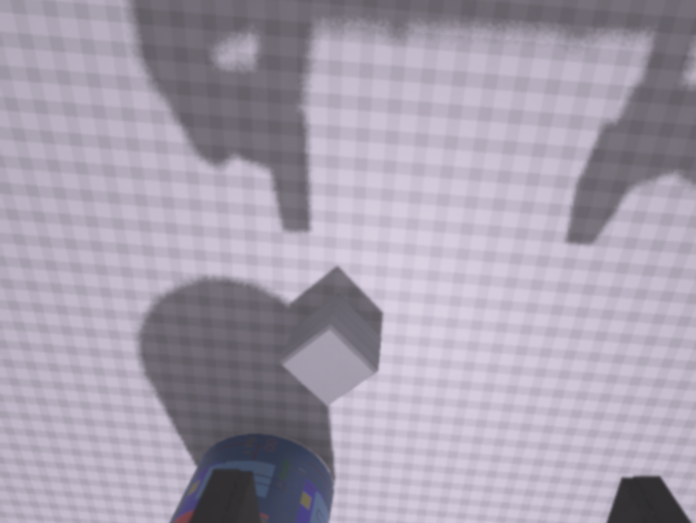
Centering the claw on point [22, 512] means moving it 0.165 m to the left and 0.102 m down.
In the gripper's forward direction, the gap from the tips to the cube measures 0.053 m.
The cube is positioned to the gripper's left.
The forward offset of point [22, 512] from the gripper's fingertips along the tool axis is 0.076 m.
